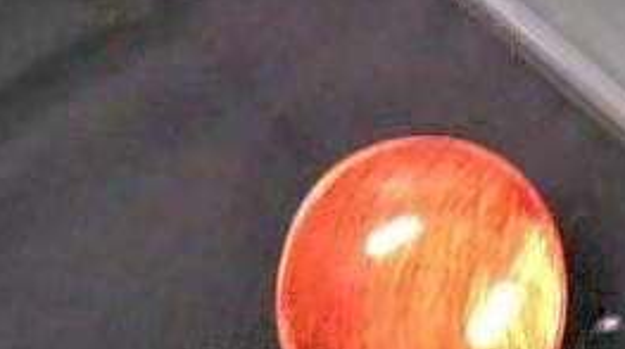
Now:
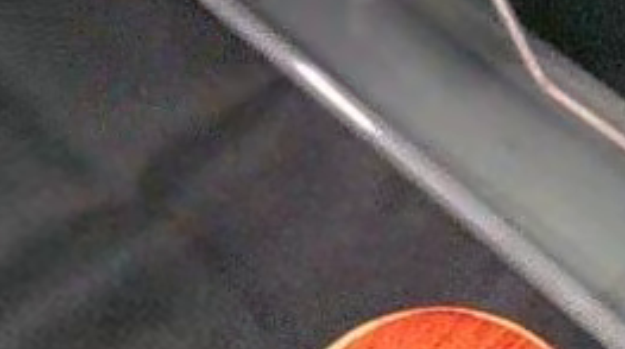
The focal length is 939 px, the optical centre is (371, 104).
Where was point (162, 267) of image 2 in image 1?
[185, 86]
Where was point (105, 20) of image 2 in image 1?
out of view
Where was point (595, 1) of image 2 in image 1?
out of view
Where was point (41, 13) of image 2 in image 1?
out of view
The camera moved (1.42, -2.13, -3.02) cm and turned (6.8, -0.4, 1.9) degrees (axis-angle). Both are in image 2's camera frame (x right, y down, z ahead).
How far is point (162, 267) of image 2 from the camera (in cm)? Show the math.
In image 1: (185, 86)
Lens distortion: small
Without the rotation = (185, 86) rotated by (-6.8, 0.4, -1.9) degrees = (192, 204)
Shift in y = 204 - 267 = -63 px
Pixels from centre = 204 - 104 = 100 px
Depth = (focal length * move down - pixels from centre * move ahead) / shift = (939 * (-2.13) - 100 * (-3.02)) / (-63) = (-2000.07 - (-302)) / (-63) = -1698.07 / (-63) = 27.0 cm
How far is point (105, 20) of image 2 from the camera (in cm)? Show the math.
In image 1: out of view, so can't triangulate
Estimated depth ~ 32.0 cm
